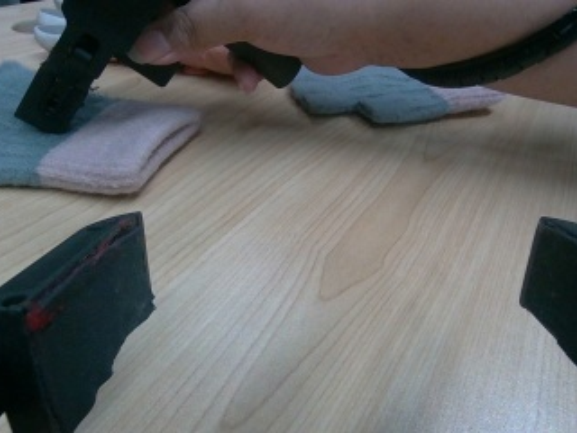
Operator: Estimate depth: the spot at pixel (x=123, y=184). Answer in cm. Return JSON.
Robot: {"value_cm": 19.2}
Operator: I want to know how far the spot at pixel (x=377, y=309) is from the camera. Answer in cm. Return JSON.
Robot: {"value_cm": 15.3}
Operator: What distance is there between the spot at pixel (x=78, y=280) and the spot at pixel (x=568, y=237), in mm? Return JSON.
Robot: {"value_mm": 92}
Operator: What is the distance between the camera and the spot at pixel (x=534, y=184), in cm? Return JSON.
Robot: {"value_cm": 22.7}
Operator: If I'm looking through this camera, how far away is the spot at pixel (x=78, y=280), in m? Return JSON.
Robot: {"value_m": 0.066}
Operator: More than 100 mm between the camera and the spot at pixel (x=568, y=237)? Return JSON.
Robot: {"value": false}
